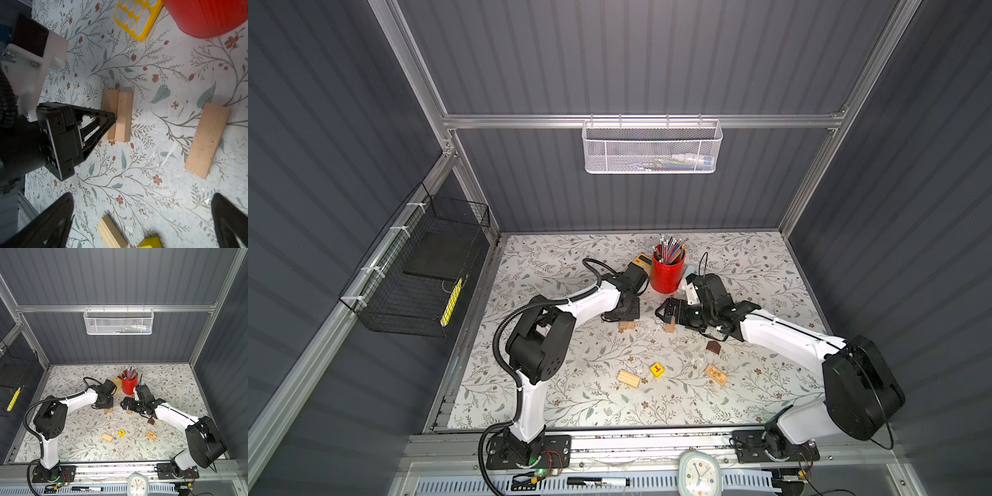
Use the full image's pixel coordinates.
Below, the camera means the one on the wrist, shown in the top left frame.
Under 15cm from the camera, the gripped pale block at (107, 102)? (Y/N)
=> N
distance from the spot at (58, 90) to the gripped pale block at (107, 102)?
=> 24.1cm
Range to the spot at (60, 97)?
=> 39.6cm
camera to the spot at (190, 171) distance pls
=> 15.2cm
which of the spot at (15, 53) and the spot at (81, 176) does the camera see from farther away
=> the spot at (81, 176)
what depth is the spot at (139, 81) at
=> 21.7cm
